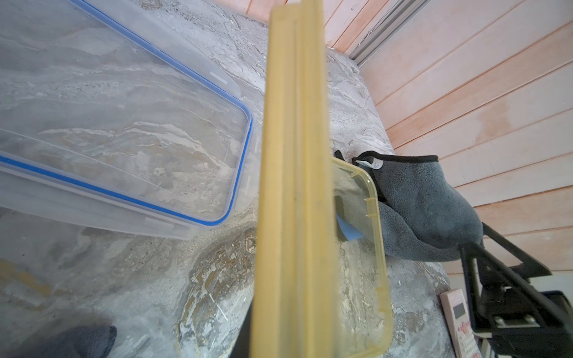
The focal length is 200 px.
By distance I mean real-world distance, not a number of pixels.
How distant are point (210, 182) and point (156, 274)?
8.5 centimetres

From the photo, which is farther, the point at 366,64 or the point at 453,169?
the point at 366,64

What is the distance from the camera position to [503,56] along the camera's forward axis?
1.231 feet

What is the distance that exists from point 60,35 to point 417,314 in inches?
21.46

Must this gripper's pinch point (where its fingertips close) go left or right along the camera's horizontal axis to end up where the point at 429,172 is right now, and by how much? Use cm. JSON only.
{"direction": "right", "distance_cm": 19.2}

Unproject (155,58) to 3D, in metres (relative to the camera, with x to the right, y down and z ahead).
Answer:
(-0.130, -0.121, 0.207)

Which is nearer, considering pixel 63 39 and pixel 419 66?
pixel 63 39

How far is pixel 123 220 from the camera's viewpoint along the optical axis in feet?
0.500

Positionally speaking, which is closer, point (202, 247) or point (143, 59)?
point (202, 247)

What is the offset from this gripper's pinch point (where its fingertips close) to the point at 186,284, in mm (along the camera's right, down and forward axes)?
(-77, 26, 68)

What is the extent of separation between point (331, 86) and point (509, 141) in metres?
0.362

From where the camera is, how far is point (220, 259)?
18.3cm

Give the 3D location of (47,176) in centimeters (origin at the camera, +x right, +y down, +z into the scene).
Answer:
(-15.9, -0.4, 13.6)

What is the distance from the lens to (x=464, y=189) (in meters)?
0.452

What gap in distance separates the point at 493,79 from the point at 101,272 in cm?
64.1

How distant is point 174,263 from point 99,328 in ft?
0.172

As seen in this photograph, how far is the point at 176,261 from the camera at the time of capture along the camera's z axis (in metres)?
0.163

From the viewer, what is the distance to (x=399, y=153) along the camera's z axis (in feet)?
1.746

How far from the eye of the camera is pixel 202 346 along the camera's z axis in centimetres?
15.6

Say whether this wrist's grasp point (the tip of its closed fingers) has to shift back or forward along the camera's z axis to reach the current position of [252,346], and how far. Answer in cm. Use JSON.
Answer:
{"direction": "back", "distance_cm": 4.6}

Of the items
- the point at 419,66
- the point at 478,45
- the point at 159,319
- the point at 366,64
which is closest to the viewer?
the point at 159,319

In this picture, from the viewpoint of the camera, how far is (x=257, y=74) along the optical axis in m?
0.289

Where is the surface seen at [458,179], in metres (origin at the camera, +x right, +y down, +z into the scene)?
(0.404, -0.008, 0.457)

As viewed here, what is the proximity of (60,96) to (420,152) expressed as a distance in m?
0.621

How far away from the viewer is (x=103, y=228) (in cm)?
14.4

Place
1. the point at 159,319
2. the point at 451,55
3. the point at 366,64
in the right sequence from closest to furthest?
the point at 159,319 < the point at 451,55 < the point at 366,64

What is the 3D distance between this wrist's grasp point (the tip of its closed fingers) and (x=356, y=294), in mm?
207
